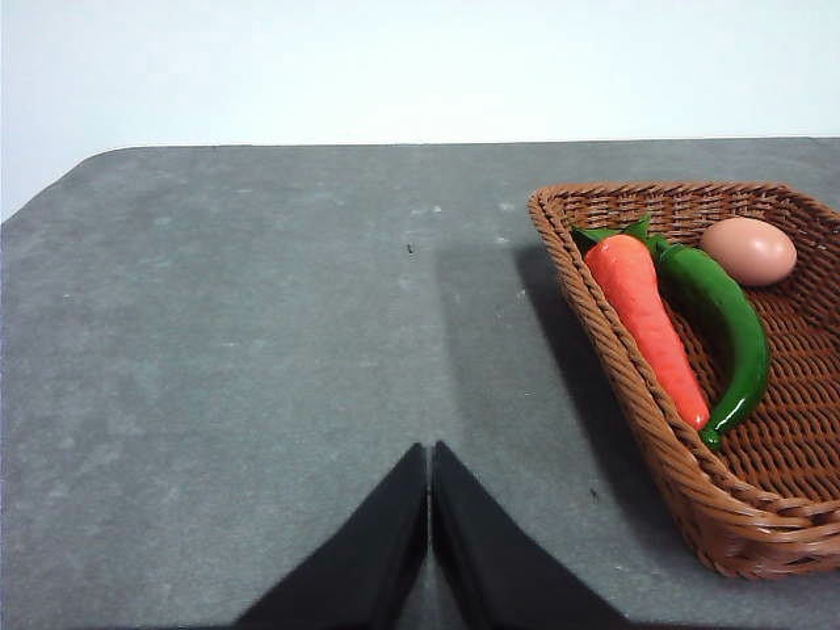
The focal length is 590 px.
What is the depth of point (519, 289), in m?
0.428
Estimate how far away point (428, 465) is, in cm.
11.3
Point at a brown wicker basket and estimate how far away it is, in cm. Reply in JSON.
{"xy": [630, 395], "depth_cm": 23.4}
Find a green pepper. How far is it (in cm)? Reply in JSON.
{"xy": [729, 322], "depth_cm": 32.2}
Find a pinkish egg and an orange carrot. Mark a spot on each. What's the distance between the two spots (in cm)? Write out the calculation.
Pinkish egg: at (748, 251), depth ≈ 38.8 cm
Orange carrot: at (650, 322), depth ≈ 31.3 cm
Offset across the image ≈ 10.2 cm
Depth offset = 38.8 - 31.3 = 7.5 cm
Distance = sqrt(offset across the image^2 + depth offset^2) = sqrt(10.2^2 + 7.5^2) = 12.7 cm
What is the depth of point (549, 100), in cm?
72.5
